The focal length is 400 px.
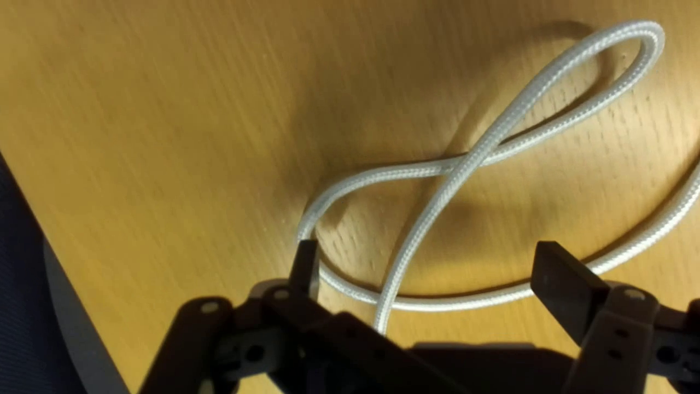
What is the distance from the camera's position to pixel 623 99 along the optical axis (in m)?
0.161

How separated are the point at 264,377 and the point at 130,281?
0.085 m

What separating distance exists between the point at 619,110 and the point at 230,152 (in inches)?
6.50

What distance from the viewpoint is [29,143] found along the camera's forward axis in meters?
0.187

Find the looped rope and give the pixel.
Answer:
(465, 302)

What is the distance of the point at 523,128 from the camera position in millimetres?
168

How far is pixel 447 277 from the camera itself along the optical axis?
0.189m

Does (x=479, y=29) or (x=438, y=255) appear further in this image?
(x=438, y=255)

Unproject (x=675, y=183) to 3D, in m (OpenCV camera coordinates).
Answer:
(0.136, -0.007, 0.169)

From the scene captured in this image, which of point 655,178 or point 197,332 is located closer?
point 197,332

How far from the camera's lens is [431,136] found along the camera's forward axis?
17.2 cm

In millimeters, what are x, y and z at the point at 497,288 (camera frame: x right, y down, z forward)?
(68, 42, 189)

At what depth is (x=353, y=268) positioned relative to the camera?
192 mm

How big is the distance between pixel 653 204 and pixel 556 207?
40 mm

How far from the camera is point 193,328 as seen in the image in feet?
0.322

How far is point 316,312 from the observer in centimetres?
10.5

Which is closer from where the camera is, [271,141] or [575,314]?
[575,314]
